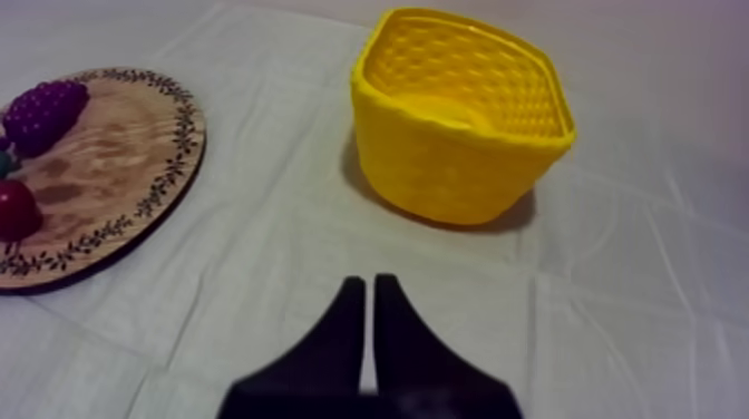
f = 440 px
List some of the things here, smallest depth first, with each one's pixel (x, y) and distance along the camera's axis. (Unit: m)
1. purple toy grapes: [38, 118], 0.308 m
2. round wooden board: [138, 140], 0.358 m
3. yellow basket: [456, 117], 0.471 m

